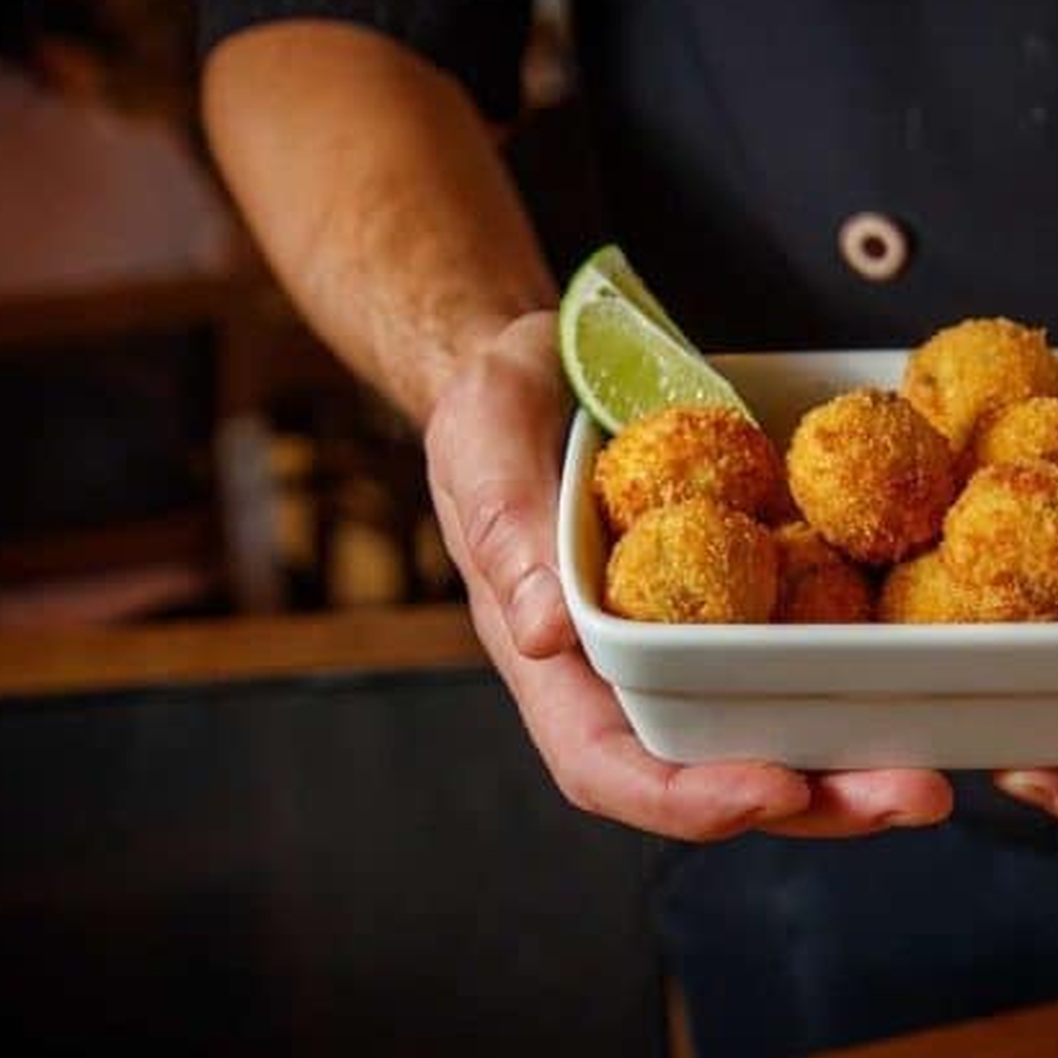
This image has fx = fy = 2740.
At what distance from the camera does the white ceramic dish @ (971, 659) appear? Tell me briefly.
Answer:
Relative to the camera, the white ceramic dish @ (971, 659) sits at a depth of 25.1 inches.
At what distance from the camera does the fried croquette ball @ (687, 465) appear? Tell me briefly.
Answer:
Relative to the camera, the fried croquette ball @ (687, 465) sits at a depth of 27.7 inches.
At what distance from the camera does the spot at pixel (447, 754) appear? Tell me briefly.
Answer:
Relative to the camera, the spot at pixel (447, 754) sits at a depth of 39.6 inches.
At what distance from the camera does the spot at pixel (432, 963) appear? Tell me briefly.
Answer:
Relative to the camera, the spot at pixel (432, 963) sits at a depth of 39.1 inches.
